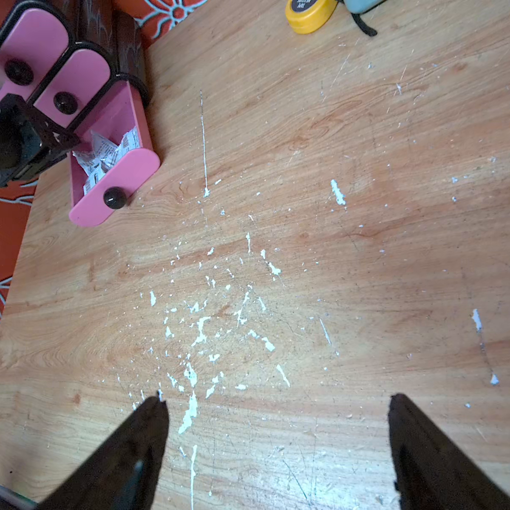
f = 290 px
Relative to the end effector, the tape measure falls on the right.
